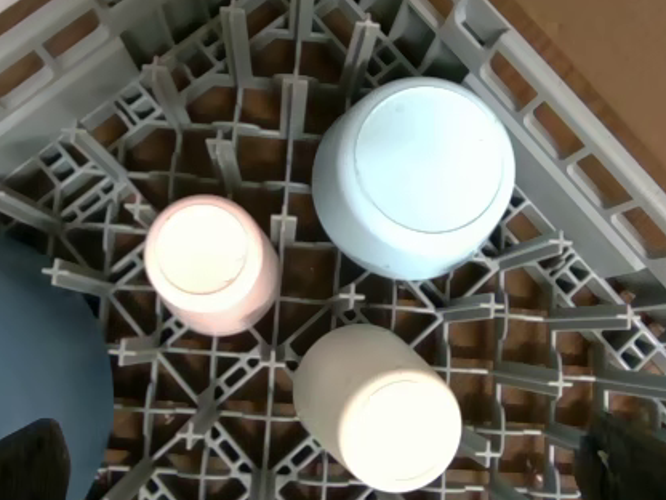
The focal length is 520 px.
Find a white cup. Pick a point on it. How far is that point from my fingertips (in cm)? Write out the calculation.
Where the fingertips would meet: pixel (312, 462), depth ≈ 9.5 cm
White cup: pixel (373, 401), depth ≈ 22.6 cm
Ahead = object depth - fingertip depth = 22.6 - 9.5 = 13.1 cm
Right of the fingertips ≈ 2.6 cm
Down from the fingertips ≈ 2.2 cm
Total distance = √(ahead² + right² + down²) = √(13.1² + 2.6² + 2.2²) = 13.5 cm
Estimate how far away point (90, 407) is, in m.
0.27
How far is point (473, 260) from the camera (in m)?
0.36
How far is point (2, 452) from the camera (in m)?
0.08
